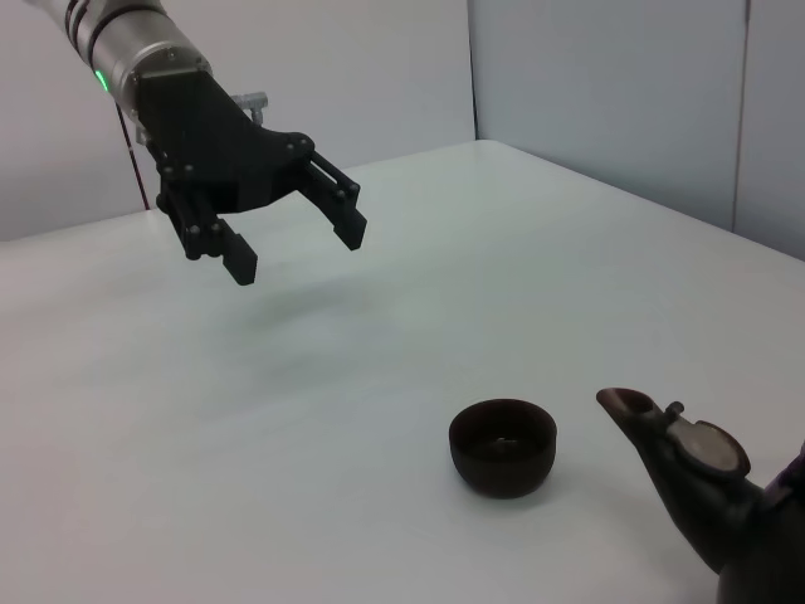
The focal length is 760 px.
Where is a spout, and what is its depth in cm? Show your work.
Location: (711, 502)
Edge pixels: (655, 485), (731, 437)
Size in pixels = √((731 − 655)² + (485 − 437)²) = 90 px
Real size ≈ 3.1 cm
Distance from the camera = focal length × real size ÷ size in pixels = 760 × 3.1 ÷ 90 = 26.2 cm
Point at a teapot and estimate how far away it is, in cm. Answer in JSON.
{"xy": [745, 527], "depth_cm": 24.8}
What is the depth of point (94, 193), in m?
0.791
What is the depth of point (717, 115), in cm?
60.2
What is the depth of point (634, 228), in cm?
63.3
